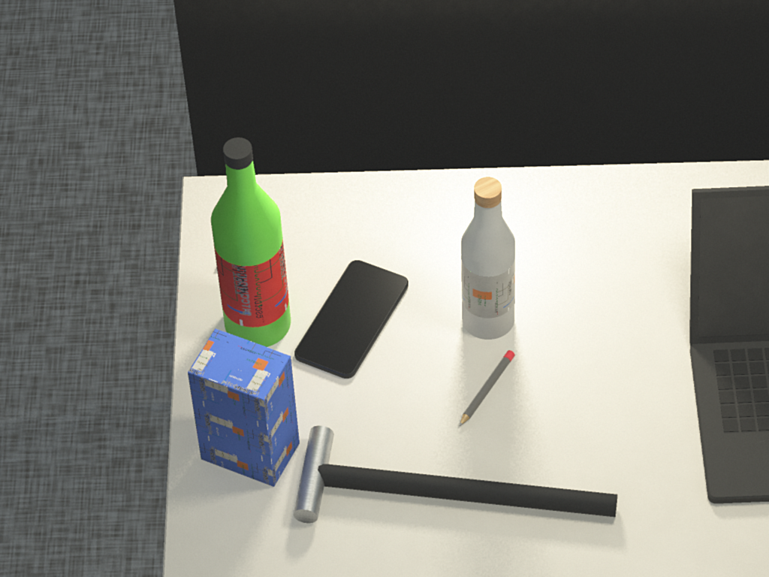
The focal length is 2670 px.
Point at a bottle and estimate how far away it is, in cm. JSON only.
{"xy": [249, 253], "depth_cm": 287.9}
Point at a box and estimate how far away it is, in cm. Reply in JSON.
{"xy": [244, 406], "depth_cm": 279.6}
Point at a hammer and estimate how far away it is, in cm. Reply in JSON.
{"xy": [430, 486], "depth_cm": 286.3}
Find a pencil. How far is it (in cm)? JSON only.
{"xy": [487, 386], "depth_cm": 295.9}
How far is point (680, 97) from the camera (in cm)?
337.5
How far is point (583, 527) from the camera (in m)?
2.852
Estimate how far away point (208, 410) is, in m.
2.835
